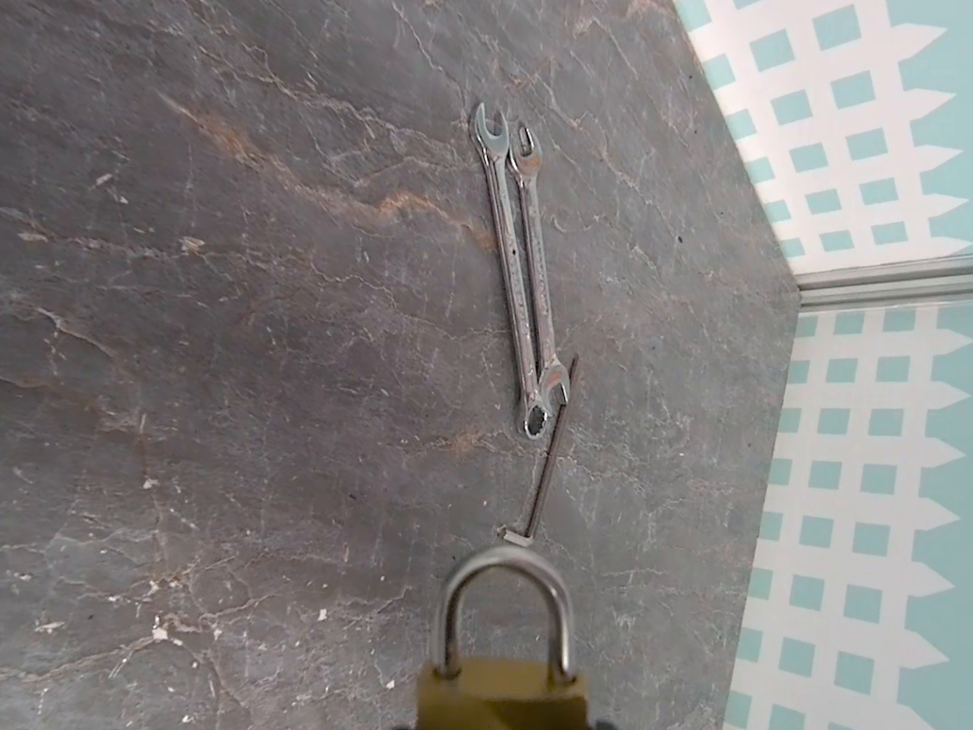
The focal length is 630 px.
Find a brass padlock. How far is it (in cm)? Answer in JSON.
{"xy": [501, 711], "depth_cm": 8.7}
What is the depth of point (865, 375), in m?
0.693
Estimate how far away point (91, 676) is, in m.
0.201
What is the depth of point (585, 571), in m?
0.408
